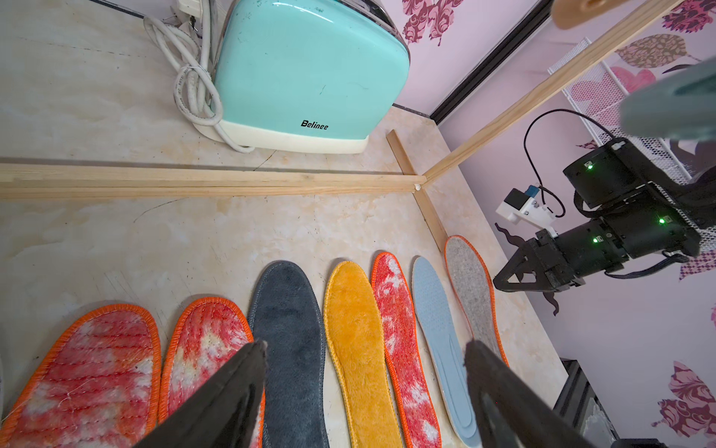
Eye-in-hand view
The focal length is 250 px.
Question: How much more forward travel do the fingers need to be level with the mint-green toaster? (Unit: cm)
Answer: about 25.1 centimeters

Question: The mint-green toaster — how much sideways and how much up or down to line up? (Unit: cm)
Answer: left 5.0 centimeters, then up 10.3 centimeters

